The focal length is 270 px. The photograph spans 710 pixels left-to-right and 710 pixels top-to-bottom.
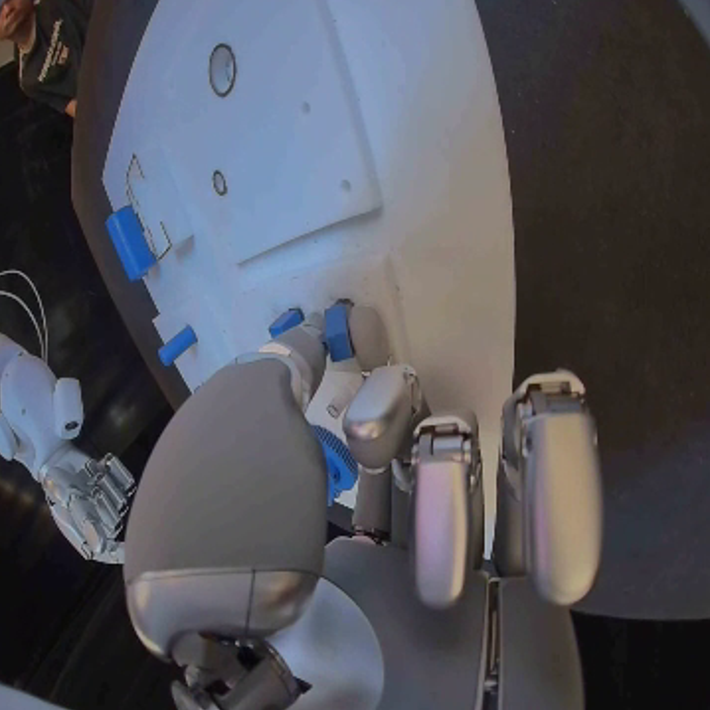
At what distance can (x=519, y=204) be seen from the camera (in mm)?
82

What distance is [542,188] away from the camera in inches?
2.98

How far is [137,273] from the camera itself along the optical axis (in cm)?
21.2

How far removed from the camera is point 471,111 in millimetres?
74

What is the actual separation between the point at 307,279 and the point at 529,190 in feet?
0.34

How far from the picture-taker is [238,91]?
0.10m

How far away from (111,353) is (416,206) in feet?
3.79

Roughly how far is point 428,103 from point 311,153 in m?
0.05

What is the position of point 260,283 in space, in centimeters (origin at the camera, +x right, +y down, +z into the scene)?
(-5.8, -3.5, 15.8)

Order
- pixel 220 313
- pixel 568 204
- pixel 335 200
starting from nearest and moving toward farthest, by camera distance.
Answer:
1. pixel 568 204
2. pixel 335 200
3. pixel 220 313

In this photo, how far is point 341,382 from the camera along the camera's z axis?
6.75 inches

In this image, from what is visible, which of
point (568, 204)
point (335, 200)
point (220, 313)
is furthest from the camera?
point (220, 313)

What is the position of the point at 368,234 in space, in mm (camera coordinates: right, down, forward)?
(6, -42, 114)

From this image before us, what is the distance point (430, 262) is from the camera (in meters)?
0.11

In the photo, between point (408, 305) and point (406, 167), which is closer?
point (406, 167)

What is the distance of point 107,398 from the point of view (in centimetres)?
77.4

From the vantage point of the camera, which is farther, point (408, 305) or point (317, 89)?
point (408, 305)

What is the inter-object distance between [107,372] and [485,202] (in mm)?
1199

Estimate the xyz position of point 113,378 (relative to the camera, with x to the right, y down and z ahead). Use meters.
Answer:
(-0.927, 0.053, 0.787)

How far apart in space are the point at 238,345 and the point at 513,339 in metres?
0.19

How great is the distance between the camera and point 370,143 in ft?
0.31

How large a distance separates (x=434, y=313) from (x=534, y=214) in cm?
5.4
